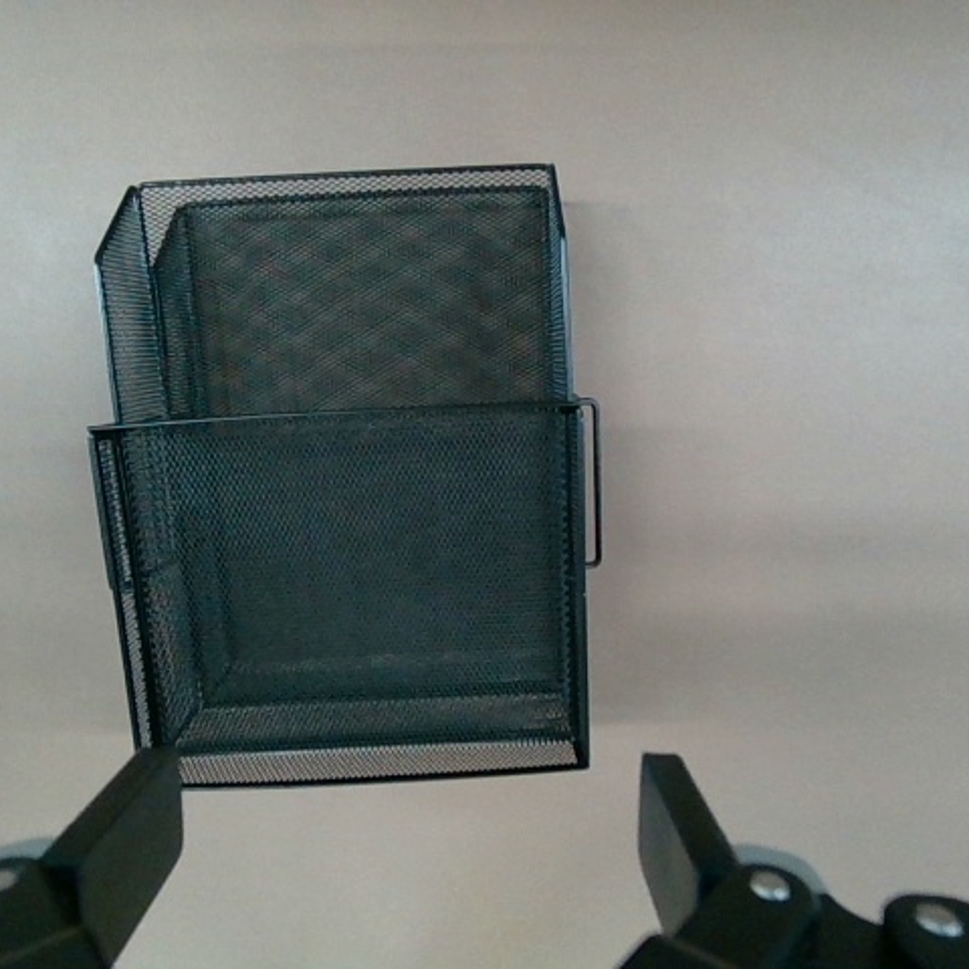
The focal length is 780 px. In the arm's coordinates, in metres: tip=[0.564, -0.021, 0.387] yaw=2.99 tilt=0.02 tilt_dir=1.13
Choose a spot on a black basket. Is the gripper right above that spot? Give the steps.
Black basket: at (340, 483)
Going straight down, the gripper lands at: (452, 496)
Error right in the image ≈ -0.077 m
Error up in the image ≈ 0.009 m
Image right, in the arm's axes = (cos(yaw), sin(yaw)) = (cos(2.99), sin(2.99)) = (-0.989, 0.151)
Image up, in the arm's axes = (-sin(yaw), cos(yaw)) = (-0.151, -0.989)
Move = error right * image right + error up * image up = -0.077 * (-0.989, 0.151) + 0.009 * (-0.151, -0.989) = (0.075, -0.021) m
Target = tip + move = (0.564, -0.021) + (0.075, -0.021) = (0.639, -0.042) m
Length of the move = sqrt(0.075^2 + (-0.021)^2) = 0.078 m
Lined up (within 0.02 m)? 0.078 >= 0.02, so no
